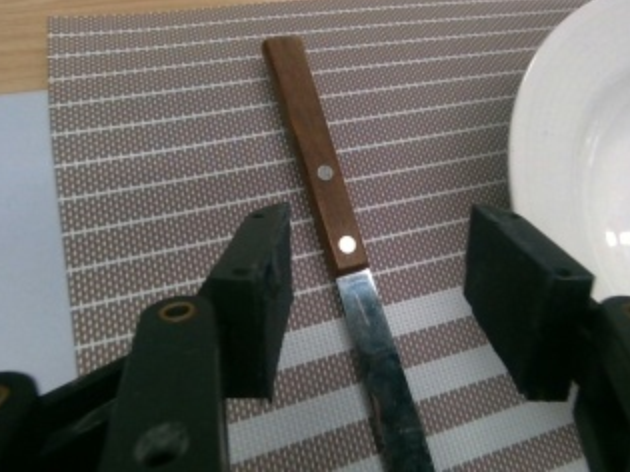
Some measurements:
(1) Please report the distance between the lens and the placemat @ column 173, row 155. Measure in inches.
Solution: 6.5 in
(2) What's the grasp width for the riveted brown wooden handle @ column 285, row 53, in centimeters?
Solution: 1.3 cm
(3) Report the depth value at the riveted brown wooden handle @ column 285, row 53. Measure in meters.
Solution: 0.176 m
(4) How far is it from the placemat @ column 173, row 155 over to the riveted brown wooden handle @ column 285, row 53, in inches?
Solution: 2.4 in
